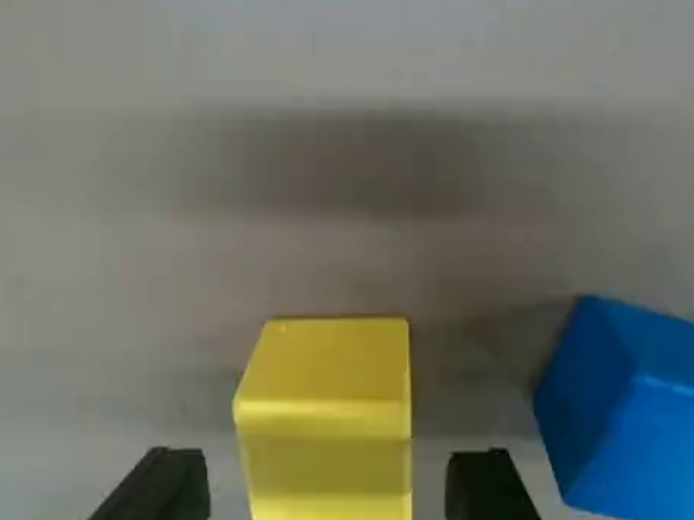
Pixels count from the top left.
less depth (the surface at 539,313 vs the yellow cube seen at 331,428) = The yellow cube seen at 331,428
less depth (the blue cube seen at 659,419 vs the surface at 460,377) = The blue cube seen at 659,419
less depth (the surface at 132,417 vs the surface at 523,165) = The surface at 523,165
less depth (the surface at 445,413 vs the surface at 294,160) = The surface at 294,160
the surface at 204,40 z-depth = 6.6 inches
